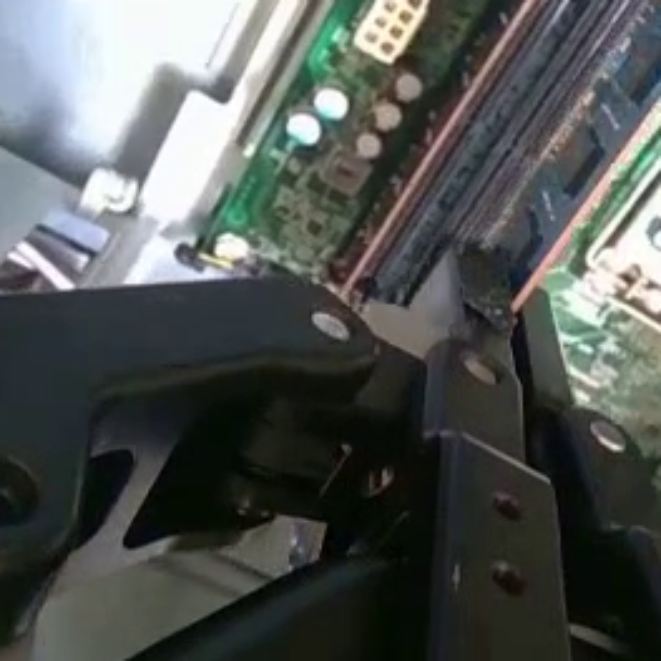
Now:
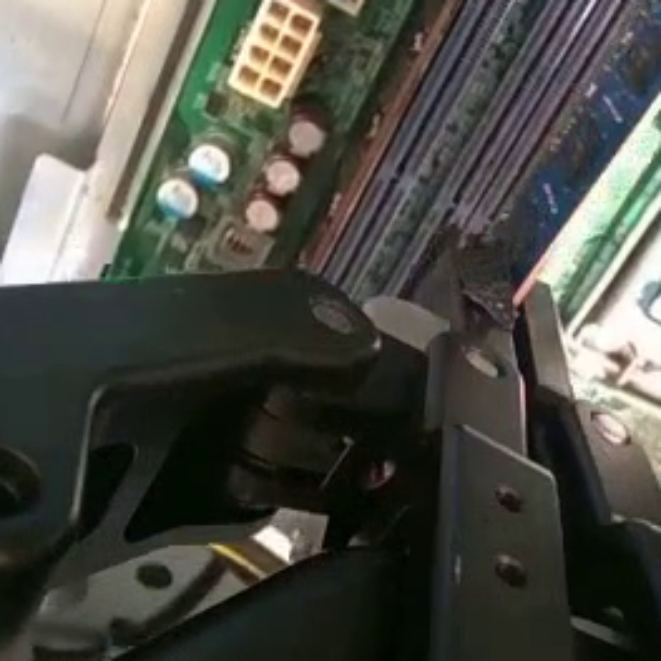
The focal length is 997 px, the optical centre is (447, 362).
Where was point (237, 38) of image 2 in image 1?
[359, 9]
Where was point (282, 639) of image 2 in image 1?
on the gripper
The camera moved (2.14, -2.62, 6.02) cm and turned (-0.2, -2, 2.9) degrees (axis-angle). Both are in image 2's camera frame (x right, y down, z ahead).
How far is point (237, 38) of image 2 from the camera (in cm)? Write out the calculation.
In image 1: (359, 9)
Lens distortion: small
Without the rotation = (359, 9) rotated by (0.2, 2, -2.9) degrees = (376, 10)
Parallax in x = 376 − 237 = 139 px
Pixels from centre = 376 − 447 = -71 px
Depth = (focal length × move right − pixels from centre × move ahead) / parallax = (997 × 2.14 − (-71) × 6.02) / 139 = (2133.58 − (-427.42)) / 139 = 2561 / 139 = 18.4 cm
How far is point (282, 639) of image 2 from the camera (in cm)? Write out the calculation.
In image 1: it moves with the camera, so can't triangulate
Depth ≈ 7.5 cm
